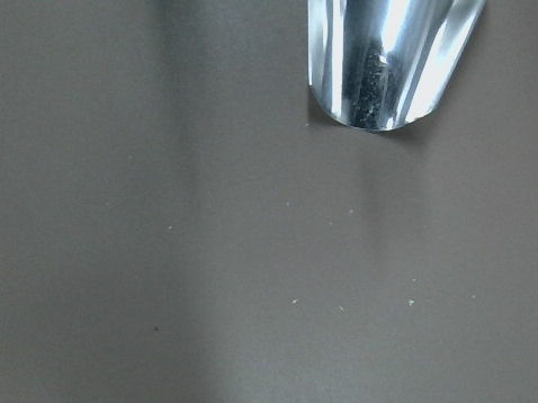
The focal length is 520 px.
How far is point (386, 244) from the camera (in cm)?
29.9
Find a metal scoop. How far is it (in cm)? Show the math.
Location: (394, 63)
Opposite edges: (307, 66), (456, 66)
Apparent span = 456 - 307 = 149 px
Physical span: about 8.0 cm
Distance from the camera = focal length * physical span / apparent span = 520 * 8.0 / 149 = 27.9 cm
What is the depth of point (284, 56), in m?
0.29
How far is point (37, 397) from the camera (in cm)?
29.6
